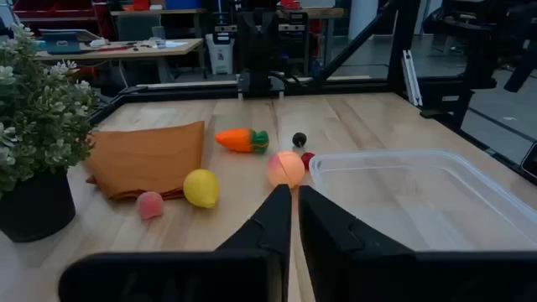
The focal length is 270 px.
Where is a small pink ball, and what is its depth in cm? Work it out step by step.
Pixel: (150, 204)
Edge pixels: (146, 192), (154, 217)
Size in the image = sqrt((154 - 146)**2 + (217 - 192)**2) = 26 px
True size ~ 3.1 cm
Depth = focal length * true size / size in the image = 270 * 3.1 / 26 = 32.2 cm
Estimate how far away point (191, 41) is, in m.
2.505
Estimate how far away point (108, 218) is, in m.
0.327
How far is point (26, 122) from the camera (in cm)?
22.9
